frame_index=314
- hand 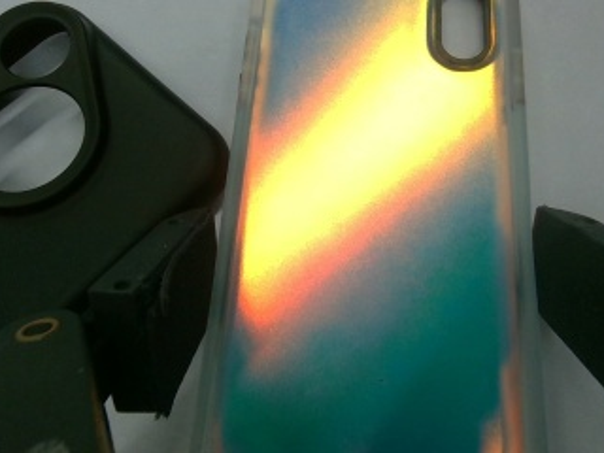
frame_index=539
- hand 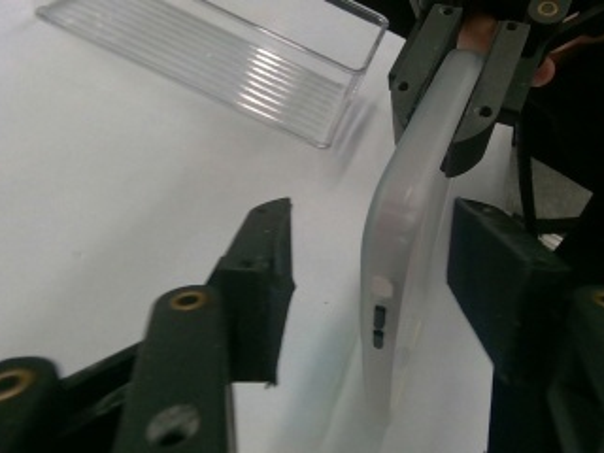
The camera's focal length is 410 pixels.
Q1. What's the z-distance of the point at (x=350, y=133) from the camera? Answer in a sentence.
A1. The camera's distance to the point at (x=350, y=133) comes out to 34.7cm.

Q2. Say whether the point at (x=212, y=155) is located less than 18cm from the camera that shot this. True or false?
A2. False.

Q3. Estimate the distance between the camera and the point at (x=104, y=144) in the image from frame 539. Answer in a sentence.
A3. The depth at the point at (x=104, y=144) in the image from frame 539 is 27.5cm.

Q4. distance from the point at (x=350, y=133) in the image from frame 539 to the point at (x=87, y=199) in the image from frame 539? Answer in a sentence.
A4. Going straight from the point at (x=350, y=133) in the image from frame 539 to the point at (x=87, y=199) in the image from frame 539 covers 20.3cm.

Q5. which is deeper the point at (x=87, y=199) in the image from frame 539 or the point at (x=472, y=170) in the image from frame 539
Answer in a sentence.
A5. Between the point at (x=87, y=199) in the image from frame 539 and the point at (x=472, y=170) in the image from frame 539, the object deeper in the scene is the point at (x=472, y=170) in the image from frame 539.

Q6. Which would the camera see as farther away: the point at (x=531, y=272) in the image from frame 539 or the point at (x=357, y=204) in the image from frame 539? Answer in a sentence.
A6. Comparing how far the point at (x=531, y=272) in the image from frame 539 and the point at (x=357, y=204) in the image from frame 539 are from the camera, the farther is the point at (x=357, y=204) in the image from frame 539.

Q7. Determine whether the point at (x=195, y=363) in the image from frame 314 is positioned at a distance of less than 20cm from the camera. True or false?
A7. True.

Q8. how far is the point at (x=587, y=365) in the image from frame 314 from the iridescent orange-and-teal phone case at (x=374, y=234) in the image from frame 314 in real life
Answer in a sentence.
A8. The actual distance between the iridescent orange-and-teal phone case at (x=374, y=234) in the image from frame 314 and the point at (x=587, y=365) in the image from frame 314 is close to 4.7cm.

